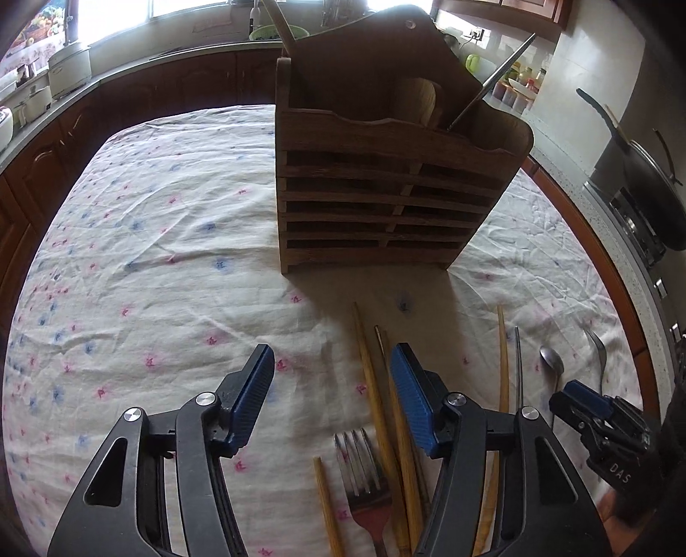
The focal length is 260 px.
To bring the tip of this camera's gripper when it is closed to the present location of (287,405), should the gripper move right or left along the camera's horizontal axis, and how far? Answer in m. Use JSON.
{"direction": "left", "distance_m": 0.023}

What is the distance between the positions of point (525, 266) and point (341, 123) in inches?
9.93

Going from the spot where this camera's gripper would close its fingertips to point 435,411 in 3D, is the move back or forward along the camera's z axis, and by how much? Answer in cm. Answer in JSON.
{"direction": "back", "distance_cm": 5.9}

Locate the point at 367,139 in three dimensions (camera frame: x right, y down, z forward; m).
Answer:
(0.017, -0.065, 0.108)

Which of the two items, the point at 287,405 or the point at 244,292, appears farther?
the point at 244,292

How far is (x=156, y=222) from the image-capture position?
196 mm

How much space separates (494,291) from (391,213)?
0.438 ft

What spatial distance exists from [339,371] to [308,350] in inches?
0.90

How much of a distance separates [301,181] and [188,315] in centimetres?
11.1

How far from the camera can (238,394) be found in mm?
80

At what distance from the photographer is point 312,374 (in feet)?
0.486

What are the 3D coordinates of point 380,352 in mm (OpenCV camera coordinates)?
(32, 45, 161)

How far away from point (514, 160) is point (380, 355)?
15.0cm

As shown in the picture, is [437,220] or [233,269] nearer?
[437,220]

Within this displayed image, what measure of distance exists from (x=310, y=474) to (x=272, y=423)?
36mm

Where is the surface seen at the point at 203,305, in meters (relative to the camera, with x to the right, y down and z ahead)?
(-0.084, 0.016, 0.161)

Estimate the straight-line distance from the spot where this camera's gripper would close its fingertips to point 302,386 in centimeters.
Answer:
3.3

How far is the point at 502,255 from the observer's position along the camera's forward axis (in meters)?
0.234

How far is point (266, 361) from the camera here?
0.110 meters

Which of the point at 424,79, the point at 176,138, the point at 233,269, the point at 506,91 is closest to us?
the point at 424,79

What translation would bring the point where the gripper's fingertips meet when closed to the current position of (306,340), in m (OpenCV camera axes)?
(-0.014, 0.001, 0.029)

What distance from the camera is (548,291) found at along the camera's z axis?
0.715 feet

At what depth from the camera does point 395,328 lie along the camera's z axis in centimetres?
17.3

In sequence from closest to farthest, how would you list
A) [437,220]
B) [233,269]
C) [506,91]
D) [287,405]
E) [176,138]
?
[287,405] < [437,220] < [233,269] < [176,138] < [506,91]

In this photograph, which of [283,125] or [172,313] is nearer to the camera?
[283,125]

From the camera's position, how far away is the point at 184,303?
6.28 inches

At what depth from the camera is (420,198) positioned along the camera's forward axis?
142 millimetres
